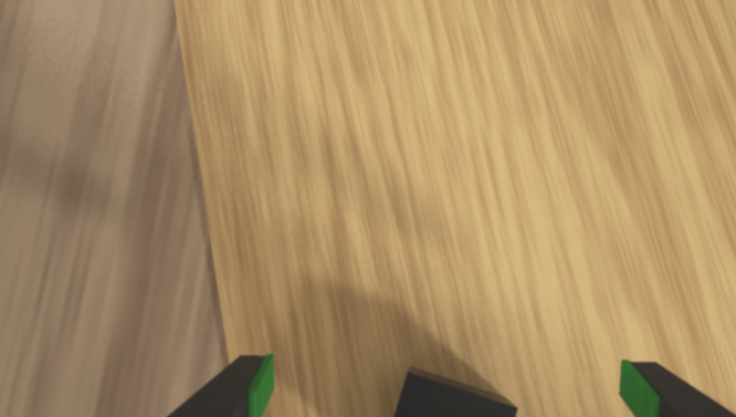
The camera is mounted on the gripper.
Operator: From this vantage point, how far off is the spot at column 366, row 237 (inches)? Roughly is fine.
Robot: ~7 inches.
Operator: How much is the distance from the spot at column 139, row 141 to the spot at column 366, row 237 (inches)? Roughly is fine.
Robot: ~3 inches.
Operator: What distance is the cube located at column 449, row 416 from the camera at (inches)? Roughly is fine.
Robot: ~6 inches.
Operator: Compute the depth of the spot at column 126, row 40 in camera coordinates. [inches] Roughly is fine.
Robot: ~8 inches.
